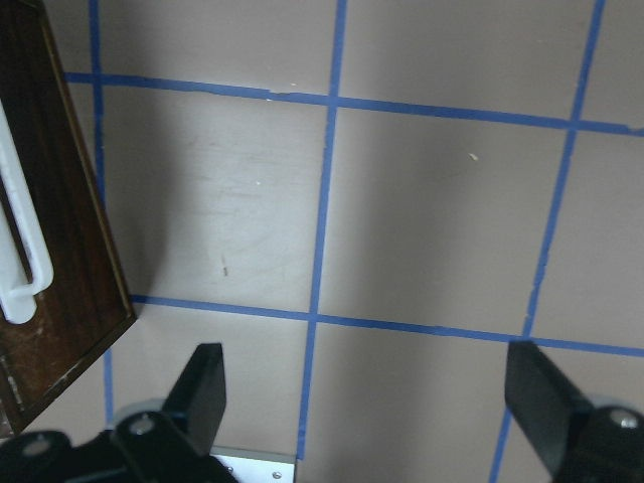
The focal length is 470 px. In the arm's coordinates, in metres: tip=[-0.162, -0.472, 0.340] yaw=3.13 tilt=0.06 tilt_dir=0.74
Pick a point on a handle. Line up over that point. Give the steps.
Handle: pixel (16, 292)
Going straight down, the gripper lands at: (363, 196)
Error right in the image: about -0.258 m
Error up in the image: about -0.043 m
Image right, in the arm's axes = (cos(yaw), sin(yaw)) = (cos(3.13), sin(3.13)) = (-1.000, 0.012)
Image up, in the arm's axes = (-sin(yaw), cos(yaw)) = (-0.012, -1.000)
Move = error right * image right + error up * image up = -0.258 * (-1.000, 0.012) + (-0.043) * (-0.012, -1.000) = (0.259, 0.040) m
Goal = tip + move = (-0.162, -0.472) + (0.259, 0.040) = (0.097, -0.432) m
Distance to move = sqrt(0.259^2 + 0.040^2) = 0.262 m
Lined up to begin with (within 0.02 m)? 0.262 >= 0.02, so no
